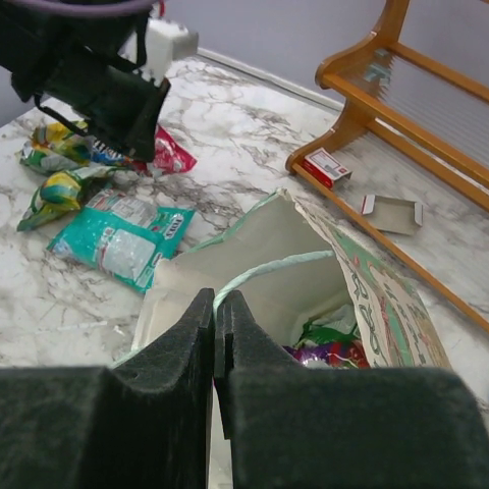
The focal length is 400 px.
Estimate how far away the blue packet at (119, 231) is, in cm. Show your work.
Physical size ≈ 11.3 cm
Opposite edges: (103, 270), (135, 198)
Size in the image = √((135 - 103)² + (270 - 198)²) = 79 px
Depth = focal length · physical size / size in the image = 400 · 11.3 / 79 = 57.2 cm
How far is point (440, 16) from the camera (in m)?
0.543
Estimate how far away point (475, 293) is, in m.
0.503
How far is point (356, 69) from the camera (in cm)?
53.2
